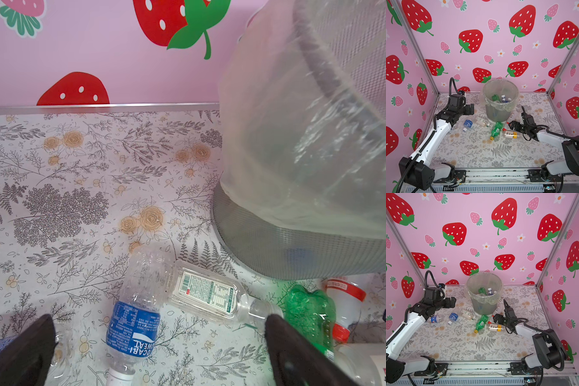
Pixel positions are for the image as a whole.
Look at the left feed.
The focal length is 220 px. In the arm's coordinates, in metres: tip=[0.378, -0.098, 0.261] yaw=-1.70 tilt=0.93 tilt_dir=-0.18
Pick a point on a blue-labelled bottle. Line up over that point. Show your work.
Blue-labelled bottle: at (134, 321)
Spot straight below the gripper: (149, 321)
Gap right in the picture ≈ -0.018 m
Gap up in the picture ≈ 0.001 m
Picture right, in the arm's axes = (cos(yaw), sin(yaw)) = (cos(-1.70), sin(-1.70)) = (-0.129, -0.992)
Picture up, in the arm's axes = (-sin(yaw), cos(yaw)) = (0.992, -0.129)
Move = gap right × picture right + gap up × picture up = -0.018 × (-0.129, -0.992) + 0.001 × (0.992, -0.129) = (0.003, 0.018) m
Target = tip + move = (0.378, -0.098) + (0.003, 0.018) = (0.381, -0.080) m
Length of the move = √(0.003² + 0.018²) = 0.018 m
Lined up before moving (within 0.02 m)? 0.018 < 0.02, so yes
